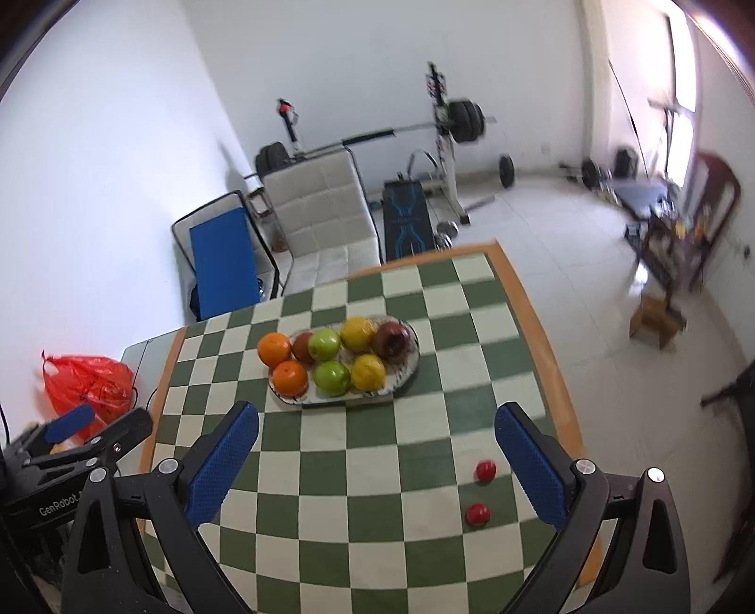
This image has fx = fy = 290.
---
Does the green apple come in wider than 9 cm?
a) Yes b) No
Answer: b) No
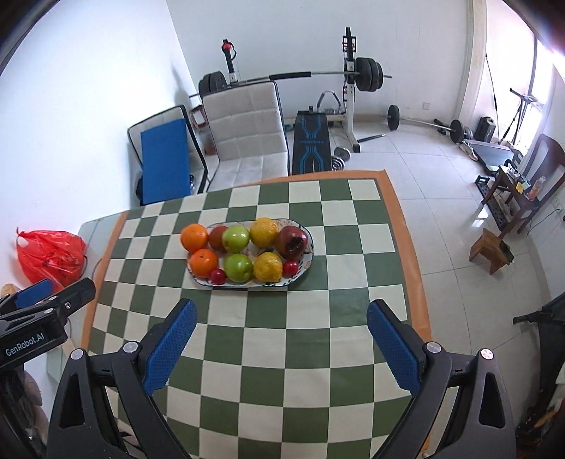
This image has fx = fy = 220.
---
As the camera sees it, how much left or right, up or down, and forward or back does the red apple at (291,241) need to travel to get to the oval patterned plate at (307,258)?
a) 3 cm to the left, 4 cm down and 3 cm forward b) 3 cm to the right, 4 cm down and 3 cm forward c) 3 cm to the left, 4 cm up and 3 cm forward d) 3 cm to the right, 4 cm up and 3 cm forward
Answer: b) 3 cm to the right, 4 cm down and 3 cm forward
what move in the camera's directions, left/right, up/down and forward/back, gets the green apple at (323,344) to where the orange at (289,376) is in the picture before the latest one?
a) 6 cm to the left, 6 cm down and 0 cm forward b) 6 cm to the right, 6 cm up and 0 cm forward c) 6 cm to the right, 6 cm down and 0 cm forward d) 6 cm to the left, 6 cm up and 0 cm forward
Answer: a) 6 cm to the left, 6 cm down and 0 cm forward
